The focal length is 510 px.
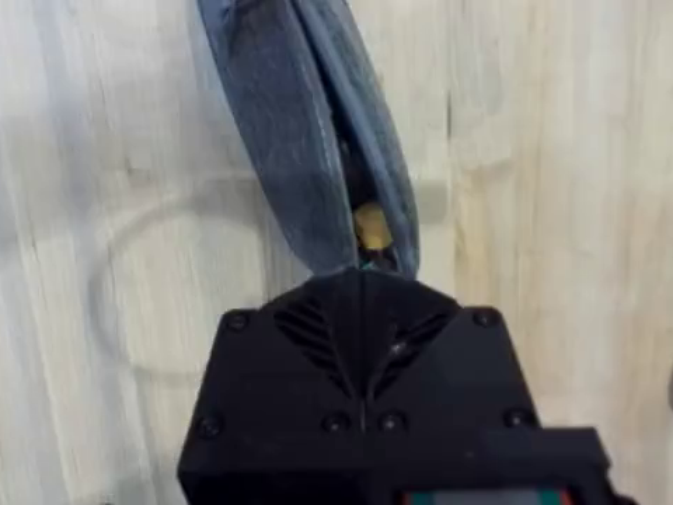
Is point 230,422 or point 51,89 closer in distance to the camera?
point 230,422

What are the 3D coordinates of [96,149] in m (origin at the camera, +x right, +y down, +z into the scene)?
(-0.149, -0.064, 0.323)

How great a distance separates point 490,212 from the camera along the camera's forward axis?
1.181 feet

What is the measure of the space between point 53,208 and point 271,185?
14.2 cm

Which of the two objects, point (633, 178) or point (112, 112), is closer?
point (112, 112)

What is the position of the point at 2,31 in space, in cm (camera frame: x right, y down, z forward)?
(-19.4, -12.9, 30.5)

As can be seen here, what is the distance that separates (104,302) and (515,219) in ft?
0.94

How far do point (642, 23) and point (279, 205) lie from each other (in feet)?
0.94

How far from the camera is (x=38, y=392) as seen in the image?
0.35 m

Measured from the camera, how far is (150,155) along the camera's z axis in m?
0.33

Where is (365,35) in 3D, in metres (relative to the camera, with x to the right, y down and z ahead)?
(0.019, -0.140, 0.328)

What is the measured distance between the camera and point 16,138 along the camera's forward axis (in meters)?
0.32

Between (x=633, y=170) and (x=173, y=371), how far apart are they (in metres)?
0.36

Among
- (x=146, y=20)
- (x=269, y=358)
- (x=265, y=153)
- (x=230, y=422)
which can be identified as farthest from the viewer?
(x=146, y=20)

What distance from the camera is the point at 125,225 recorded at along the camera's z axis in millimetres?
334

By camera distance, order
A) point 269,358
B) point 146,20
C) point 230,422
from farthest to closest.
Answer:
point 146,20, point 269,358, point 230,422

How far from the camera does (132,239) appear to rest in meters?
0.34

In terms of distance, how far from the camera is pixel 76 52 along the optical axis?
1.022ft

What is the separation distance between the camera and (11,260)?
1.086 ft

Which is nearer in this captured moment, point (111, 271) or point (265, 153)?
point (265, 153)

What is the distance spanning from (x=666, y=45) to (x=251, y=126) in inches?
11.81

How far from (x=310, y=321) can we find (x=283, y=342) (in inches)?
0.49

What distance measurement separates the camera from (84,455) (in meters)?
0.36
